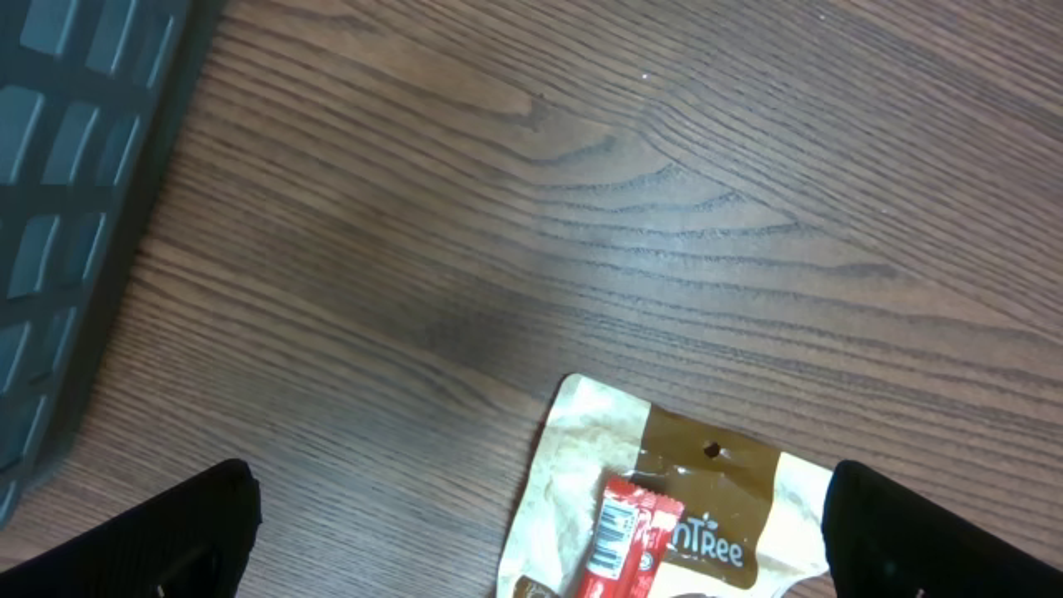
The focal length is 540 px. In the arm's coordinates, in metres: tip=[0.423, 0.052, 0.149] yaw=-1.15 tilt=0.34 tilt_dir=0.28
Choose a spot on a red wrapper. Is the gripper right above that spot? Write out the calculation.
Red wrapper: pixel (640, 514)
Spot straight below the gripper: (514, 332)
Gap right in the picture ≈ 0.054 m
Gap up in the picture ≈ -0.073 m
Picture right, in the arm's axes = (cos(yaw), sin(yaw)) = (cos(-1.15), sin(-1.15)) = (0.408, -0.913)
Picture up, in the arm's axes = (-sin(yaw), cos(yaw)) = (0.913, 0.408)
Move = gap right × picture right + gap up × picture up = 0.054 × (0.408, -0.913) + (-0.073) × (0.913, 0.408) = (-0.045, -0.079) m
Goal = tip + move = (0.423, 0.052) + (-0.045, -0.079) = (0.378, -0.027) m
Distance to move = √((-0.045)² + (-0.079)²) = 0.091 m
Lined up (within 0.02 m)? 0.091 ≥ 0.02, so no
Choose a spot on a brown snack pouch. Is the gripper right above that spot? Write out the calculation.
Brown snack pouch: pixel (751, 490)
Spot straight below the gripper: (514, 332)
Gap right in the picture ≈ 0.113 m
Gap up in the picture ≈ -0.075 m
Picture right, in the arm's axes = (cos(yaw), sin(yaw)) = (cos(-1.15), sin(-1.15)) = (0.408, -0.913)
Picture up, in the arm's axes = (-sin(yaw), cos(yaw)) = (0.913, 0.408)
Move = gap right × picture right + gap up × picture up = 0.113 × (0.408, -0.913) + (-0.075) × (0.913, 0.408) = (-0.022, -0.134) m
Goal = tip + move = (0.423, 0.052) + (-0.022, -0.134) = (0.401, -0.082) m
Distance to move = √((-0.022)² + (-0.134)²) = 0.136 m
Lined up (within 0.02 m)? 0.136 ≥ 0.02, so no
